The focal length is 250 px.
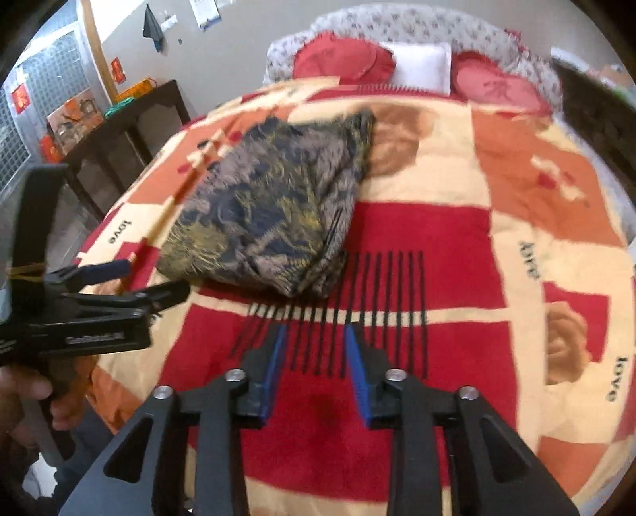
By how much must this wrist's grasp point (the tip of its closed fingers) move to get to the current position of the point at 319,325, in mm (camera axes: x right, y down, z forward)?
(0, 8, 51)

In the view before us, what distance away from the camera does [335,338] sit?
0.563 feet

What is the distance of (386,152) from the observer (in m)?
0.29

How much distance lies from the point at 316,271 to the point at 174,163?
1.396 ft

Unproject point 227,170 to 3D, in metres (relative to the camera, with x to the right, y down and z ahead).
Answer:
(-0.128, -0.135, 0.311)

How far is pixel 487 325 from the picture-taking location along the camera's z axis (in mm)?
155

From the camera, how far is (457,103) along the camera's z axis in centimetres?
30.0

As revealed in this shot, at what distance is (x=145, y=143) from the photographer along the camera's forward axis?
1.73 meters

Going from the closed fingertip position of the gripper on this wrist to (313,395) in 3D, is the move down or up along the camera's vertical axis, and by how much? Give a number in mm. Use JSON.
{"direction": "down", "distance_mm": 50}

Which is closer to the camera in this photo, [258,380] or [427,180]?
[258,380]

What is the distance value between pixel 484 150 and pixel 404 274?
0.25 m

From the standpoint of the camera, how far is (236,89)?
125.8cm

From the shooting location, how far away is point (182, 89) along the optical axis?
1287mm

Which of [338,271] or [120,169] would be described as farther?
[120,169]

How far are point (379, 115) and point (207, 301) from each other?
332mm

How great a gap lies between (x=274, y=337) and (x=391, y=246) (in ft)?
0.49

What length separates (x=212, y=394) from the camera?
0.06 m

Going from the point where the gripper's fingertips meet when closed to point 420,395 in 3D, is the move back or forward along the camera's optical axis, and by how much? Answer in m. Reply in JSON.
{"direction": "back", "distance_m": 0.064}

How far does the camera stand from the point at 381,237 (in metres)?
0.22

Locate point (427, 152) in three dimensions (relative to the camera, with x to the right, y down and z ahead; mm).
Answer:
(142, -148, 269)

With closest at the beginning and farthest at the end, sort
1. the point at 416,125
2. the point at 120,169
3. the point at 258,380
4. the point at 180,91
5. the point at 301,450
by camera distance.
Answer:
1. the point at 258,380
2. the point at 301,450
3. the point at 416,125
4. the point at 180,91
5. the point at 120,169

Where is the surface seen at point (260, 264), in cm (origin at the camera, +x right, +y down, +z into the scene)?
(-4.3, -0.1, 17.8)

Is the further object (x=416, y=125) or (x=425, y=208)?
(x=416, y=125)

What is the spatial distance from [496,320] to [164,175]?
0.55 m

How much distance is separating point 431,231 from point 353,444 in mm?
192

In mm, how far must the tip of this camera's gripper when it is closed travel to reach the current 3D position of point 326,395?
52

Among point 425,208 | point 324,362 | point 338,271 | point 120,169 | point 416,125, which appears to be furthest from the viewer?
point 120,169
